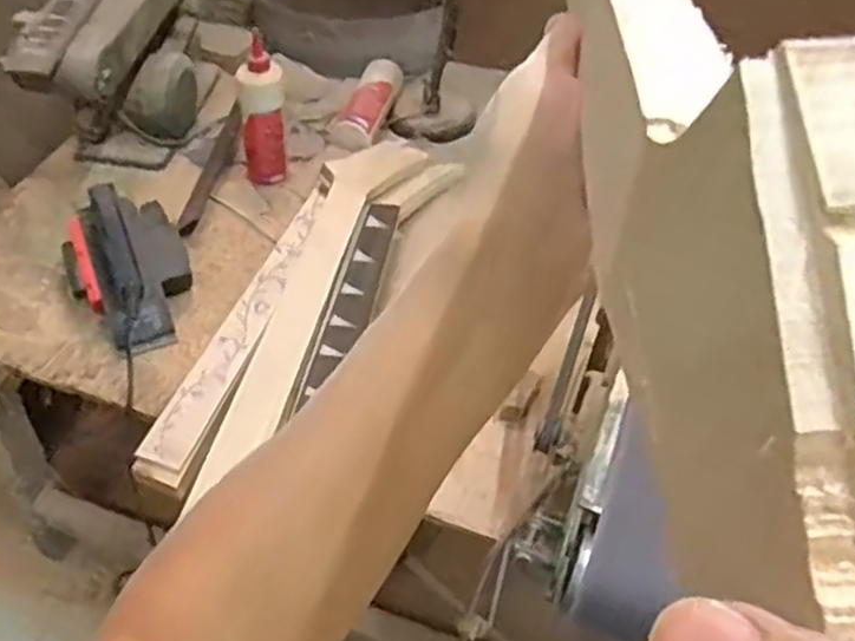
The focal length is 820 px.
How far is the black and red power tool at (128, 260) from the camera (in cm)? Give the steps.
Edge pixels: (127, 199), (128, 358)
Physical size across the view ≈ 20.5 cm
Size in the image = √((128 − 127)² + (358 − 199)²) = 159 px
Depth = focal length × physical size / size in the image = 820 × 20.5 / 159 = 105.7 cm
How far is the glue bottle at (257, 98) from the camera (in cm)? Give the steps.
Edge pixels: (257, 32), (263, 185)
Physical size across the view ≈ 22.3 cm
Size in the image = √((263 − 257)² + (185 − 32)²) = 153 px
Depth = focal length × physical size / size in the image = 820 × 22.3 / 153 = 119.5 cm
